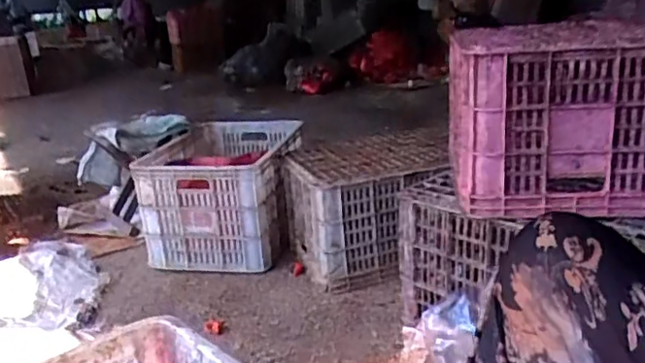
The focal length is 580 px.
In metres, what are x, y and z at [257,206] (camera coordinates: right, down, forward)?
(-0.165, 0.063, 1.495)

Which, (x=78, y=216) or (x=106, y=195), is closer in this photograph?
(x=78, y=216)

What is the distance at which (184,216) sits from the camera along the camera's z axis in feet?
5.06

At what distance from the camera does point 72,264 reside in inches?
64.61

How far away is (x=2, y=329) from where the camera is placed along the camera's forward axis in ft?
4.48

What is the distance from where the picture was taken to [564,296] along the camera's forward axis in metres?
0.39

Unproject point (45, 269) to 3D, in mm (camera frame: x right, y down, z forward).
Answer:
(-769, 244, 1619)

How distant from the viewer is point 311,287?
1.44 m

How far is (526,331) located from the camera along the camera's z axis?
409 mm

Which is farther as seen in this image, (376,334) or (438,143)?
(438,143)

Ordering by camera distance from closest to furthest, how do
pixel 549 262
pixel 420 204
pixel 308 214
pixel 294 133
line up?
pixel 549 262
pixel 420 204
pixel 308 214
pixel 294 133

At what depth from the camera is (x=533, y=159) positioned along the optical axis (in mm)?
933

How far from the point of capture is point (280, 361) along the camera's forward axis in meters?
1.16

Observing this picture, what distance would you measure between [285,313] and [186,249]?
38.6 centimetres

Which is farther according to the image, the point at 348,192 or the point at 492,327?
the point at 348,192

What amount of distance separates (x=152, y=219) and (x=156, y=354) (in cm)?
82.2

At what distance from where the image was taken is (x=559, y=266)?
398 mm

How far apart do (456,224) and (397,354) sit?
278 mm

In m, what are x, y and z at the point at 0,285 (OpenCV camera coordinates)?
(-0.879, 0.285, 1.594)

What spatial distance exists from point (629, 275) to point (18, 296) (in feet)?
5.12

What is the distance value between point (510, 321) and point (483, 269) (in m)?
0.63

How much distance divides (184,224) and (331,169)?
43.2 centimetres

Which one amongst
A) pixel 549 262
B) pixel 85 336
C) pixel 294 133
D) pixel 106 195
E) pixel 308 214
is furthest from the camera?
pixel 106 195
